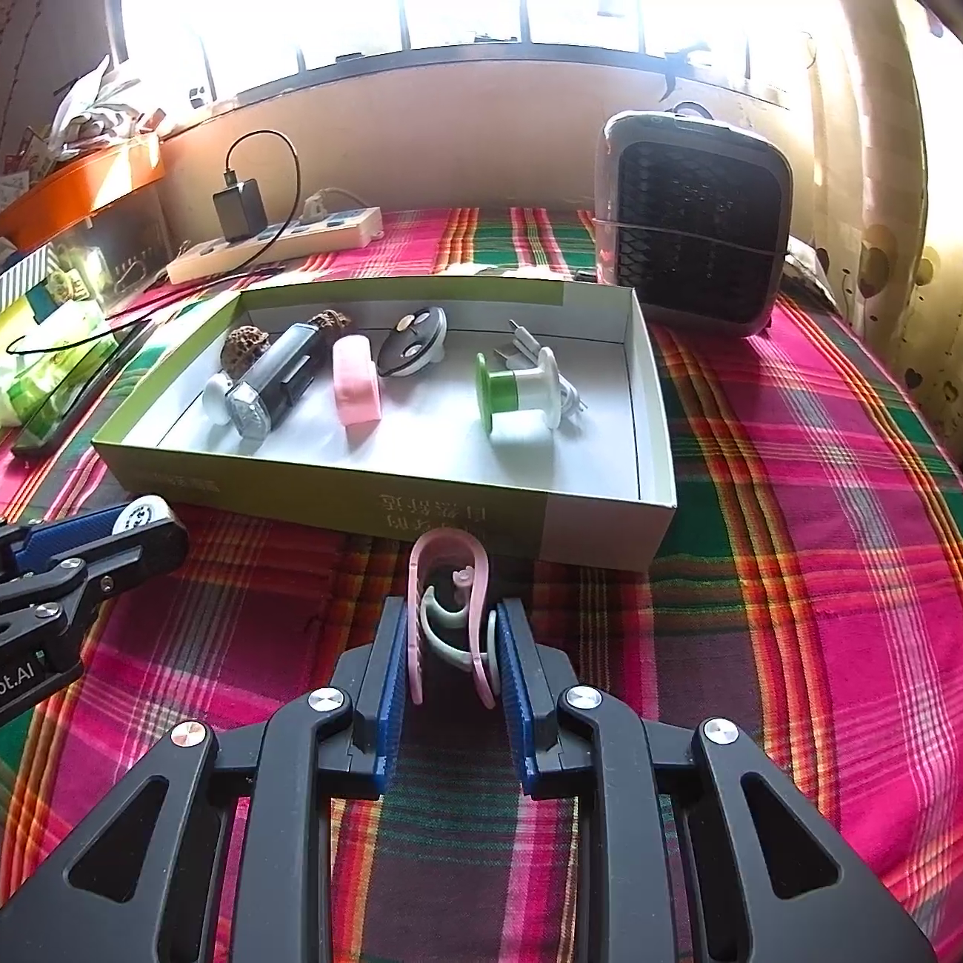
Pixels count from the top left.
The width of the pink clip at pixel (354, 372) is 2.0 centimetres.
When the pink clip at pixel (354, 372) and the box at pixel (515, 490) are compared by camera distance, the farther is the pink clip.
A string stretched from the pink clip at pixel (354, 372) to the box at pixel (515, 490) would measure 10.4 centimetres.
